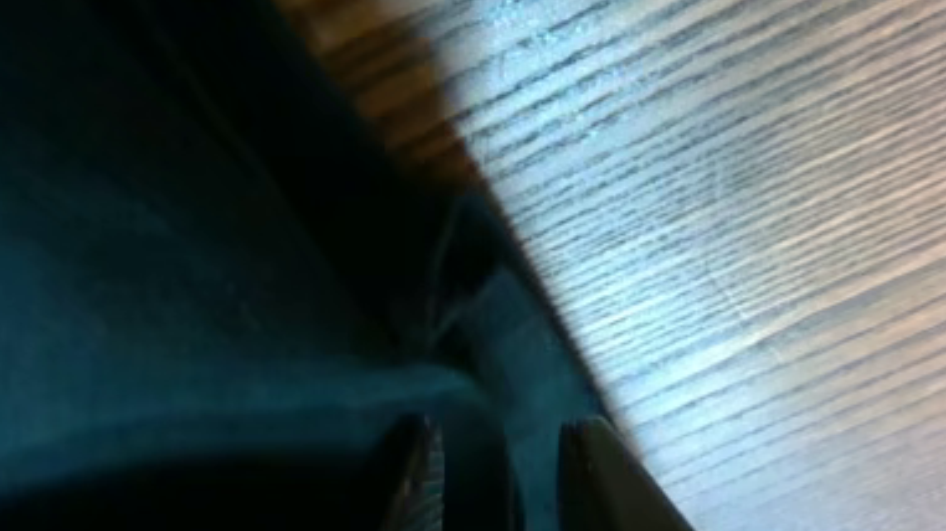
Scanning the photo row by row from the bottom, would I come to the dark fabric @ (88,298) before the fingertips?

No

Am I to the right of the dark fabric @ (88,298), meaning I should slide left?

Yes

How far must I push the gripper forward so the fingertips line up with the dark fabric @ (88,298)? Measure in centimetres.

2.2 centimetres

